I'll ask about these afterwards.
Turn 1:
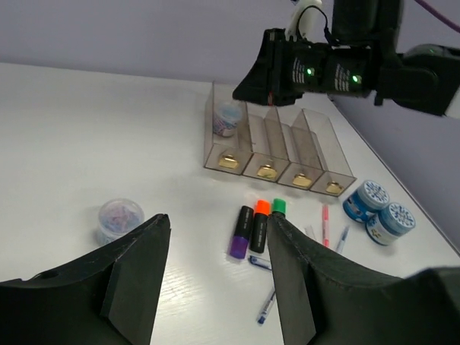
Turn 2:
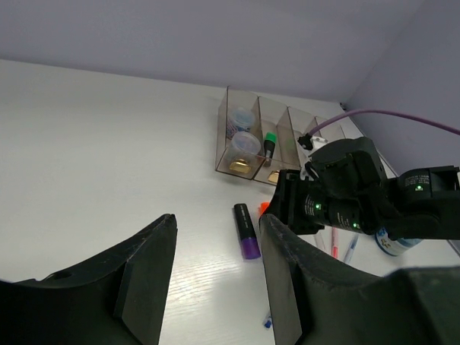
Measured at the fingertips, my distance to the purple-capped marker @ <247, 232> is 0.349 meters.
